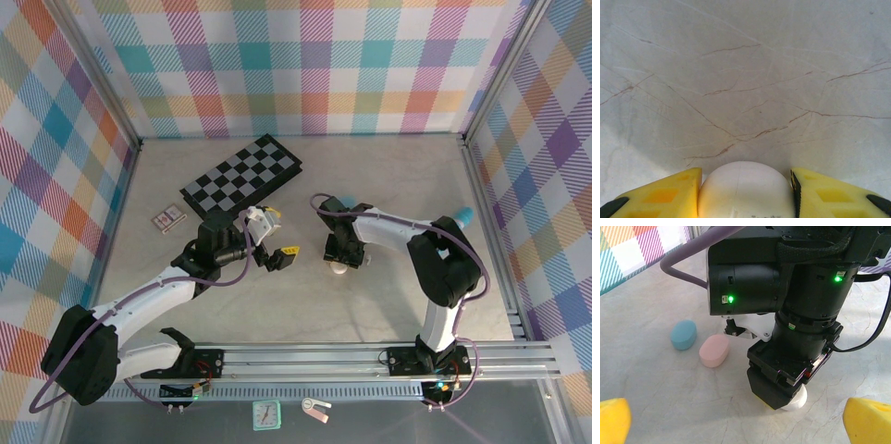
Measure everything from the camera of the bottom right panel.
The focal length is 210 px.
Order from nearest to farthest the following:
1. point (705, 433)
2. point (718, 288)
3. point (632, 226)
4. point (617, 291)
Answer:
point (718, 288) < point (705, 433) < point (617, 291) < point (632, 226)

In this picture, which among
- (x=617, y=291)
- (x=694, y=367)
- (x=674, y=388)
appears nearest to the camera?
(x=674, y=388)

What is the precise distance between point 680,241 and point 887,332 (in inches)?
27.59

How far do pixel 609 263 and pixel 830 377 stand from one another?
58.9 cm

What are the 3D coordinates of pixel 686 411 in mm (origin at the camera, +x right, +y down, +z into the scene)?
(-82, 107, 291)

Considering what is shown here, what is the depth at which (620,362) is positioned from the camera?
355 millimetres

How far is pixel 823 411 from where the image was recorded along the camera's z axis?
29.3 cm

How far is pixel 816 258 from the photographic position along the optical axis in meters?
0.144

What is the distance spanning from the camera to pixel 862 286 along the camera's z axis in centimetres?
51.9

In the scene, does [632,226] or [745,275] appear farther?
[632,226]

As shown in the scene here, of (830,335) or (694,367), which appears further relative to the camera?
(694,367)

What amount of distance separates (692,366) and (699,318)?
0.127 meters

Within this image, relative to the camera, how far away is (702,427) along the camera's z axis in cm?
27.6

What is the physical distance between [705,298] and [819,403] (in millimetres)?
324

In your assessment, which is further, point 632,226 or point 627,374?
point 632,226

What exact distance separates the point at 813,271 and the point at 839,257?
0.082 feet

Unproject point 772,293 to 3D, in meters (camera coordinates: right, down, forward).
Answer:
(0.020, -0.031, 0.157)

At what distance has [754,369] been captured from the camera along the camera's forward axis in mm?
253

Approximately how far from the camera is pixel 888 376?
33.4 cm

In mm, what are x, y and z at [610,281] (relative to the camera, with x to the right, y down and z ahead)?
(-367, -145, 552)

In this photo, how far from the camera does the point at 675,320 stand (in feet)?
1.418

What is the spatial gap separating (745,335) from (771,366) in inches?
2.78

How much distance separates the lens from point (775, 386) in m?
0.241
